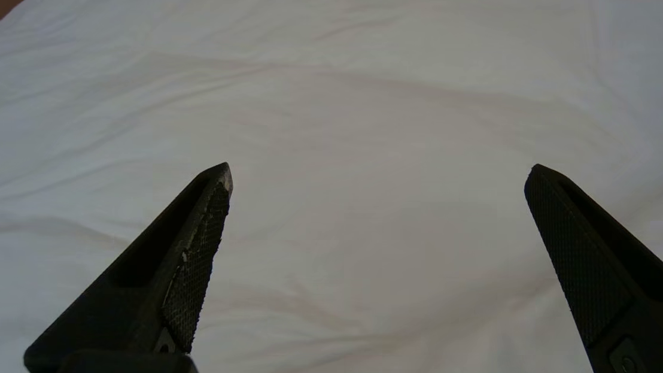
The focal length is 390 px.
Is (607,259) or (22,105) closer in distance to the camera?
(607,259)

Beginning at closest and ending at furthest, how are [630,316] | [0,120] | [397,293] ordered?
[630,316] → [397,293] → [0,120]

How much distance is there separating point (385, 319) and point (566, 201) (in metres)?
0.216

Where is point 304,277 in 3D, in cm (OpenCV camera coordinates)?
(-2.3, 7.9, 33.9)

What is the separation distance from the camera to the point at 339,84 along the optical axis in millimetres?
458

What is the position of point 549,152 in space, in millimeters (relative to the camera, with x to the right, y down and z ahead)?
(211, -33, 370)

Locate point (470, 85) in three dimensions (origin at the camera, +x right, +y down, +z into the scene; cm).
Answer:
(15.5, -11.3, 43.3)

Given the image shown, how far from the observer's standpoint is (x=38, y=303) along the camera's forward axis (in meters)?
0.354

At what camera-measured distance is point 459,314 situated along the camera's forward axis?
263 mm

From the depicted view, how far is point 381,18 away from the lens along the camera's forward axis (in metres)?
0.515

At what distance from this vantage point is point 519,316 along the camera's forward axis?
0.780ft

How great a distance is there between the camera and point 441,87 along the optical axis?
1.429 feet

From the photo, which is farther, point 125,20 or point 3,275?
point 125,20

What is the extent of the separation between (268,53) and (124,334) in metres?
0.484

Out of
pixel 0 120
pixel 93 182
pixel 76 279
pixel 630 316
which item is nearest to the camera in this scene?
pixel 630 316

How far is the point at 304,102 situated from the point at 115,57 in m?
0.292

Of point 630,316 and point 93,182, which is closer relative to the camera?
point 630,316

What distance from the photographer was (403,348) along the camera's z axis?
0.245 meters

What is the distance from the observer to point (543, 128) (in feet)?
1.275

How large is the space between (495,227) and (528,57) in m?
0.233

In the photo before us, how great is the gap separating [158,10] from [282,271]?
47.1 cm

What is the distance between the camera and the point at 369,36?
1.637 feet

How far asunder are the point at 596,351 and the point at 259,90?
0.439m
